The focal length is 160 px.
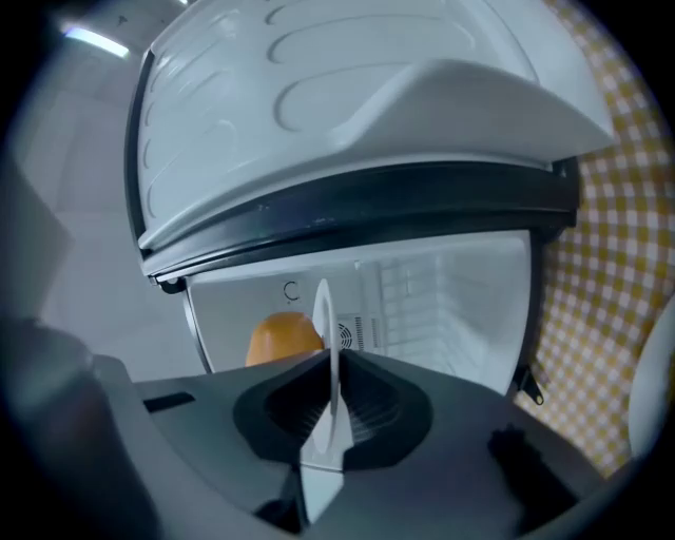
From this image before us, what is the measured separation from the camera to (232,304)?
0.24 m

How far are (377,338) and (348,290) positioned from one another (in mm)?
129

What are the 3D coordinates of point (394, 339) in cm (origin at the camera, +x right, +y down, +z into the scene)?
(12.8, 16.1, 33.7)

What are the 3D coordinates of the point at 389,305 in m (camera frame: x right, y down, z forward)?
(0.110, 0.080, 0.334)

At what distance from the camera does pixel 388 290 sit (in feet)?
1.09

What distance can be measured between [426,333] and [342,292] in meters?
0.21

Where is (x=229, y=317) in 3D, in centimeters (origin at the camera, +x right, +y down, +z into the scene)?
(-18.4, 8.3, 23.0)

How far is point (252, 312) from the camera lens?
0.28m

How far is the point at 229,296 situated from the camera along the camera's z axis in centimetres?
23.4

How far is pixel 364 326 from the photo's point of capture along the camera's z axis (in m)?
0.34

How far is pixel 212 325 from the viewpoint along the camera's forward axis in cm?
19.8

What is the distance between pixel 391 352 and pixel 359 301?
15.1cm

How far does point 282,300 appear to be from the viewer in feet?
1.21

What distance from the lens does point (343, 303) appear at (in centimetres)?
34.7

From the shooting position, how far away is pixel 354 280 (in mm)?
340
